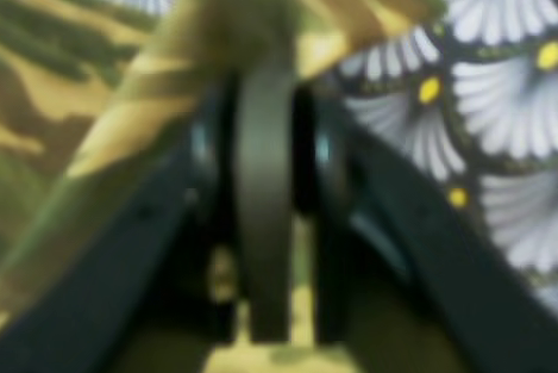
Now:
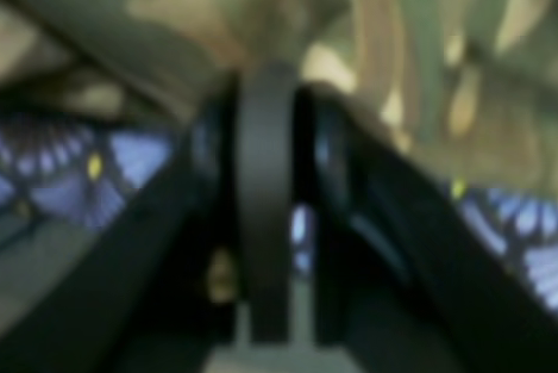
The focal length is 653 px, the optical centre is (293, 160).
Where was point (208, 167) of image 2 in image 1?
on the gripper
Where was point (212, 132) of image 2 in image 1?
on the gripper
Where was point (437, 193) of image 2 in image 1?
on the gripper
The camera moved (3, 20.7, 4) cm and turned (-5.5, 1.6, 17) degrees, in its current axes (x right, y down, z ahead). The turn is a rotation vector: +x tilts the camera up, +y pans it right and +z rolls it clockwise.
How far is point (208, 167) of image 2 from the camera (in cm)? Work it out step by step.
Same point in image 1: it moves with the camera, so can't triangulate
Depth by eye: about 9.2 cm
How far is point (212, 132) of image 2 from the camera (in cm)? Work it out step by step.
Same point in image 1: it moves with the camera, so can't triangulate
Depth by eye: about 9.6 cm
